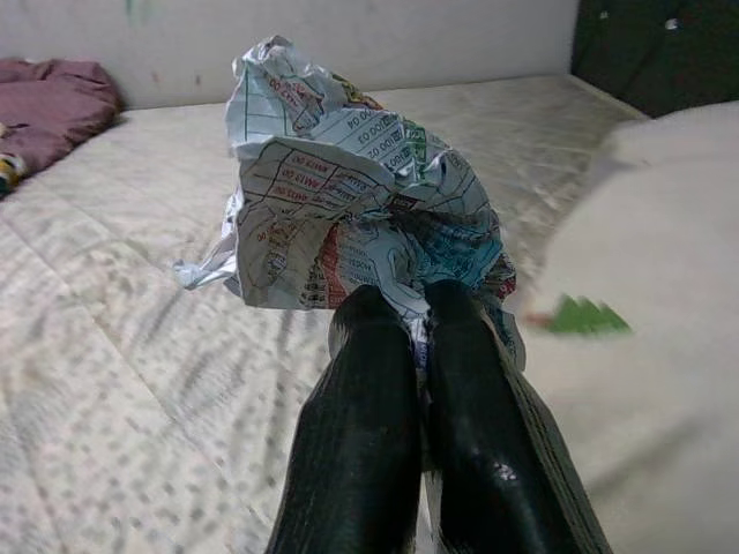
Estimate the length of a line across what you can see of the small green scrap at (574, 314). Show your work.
Physical span: about 5.1 cm
Edge pixels: (528, 313), (623, 317)
Apparent span = sqrt((623 - 528)^2 + (317 - 313)^2) = 95 px
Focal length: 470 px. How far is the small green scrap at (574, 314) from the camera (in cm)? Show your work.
Depth = focal length * physical span / apparent span = 470 * 5.1 / 95 = 25.2 cm
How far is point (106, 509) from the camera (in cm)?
32.1
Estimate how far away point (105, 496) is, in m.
0.329
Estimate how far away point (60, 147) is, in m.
0.996
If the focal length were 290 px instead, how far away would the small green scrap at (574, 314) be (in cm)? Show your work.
Depth = focal length * physical span / apparent span = 290 * 5.1 / 95 = 15.6 cm
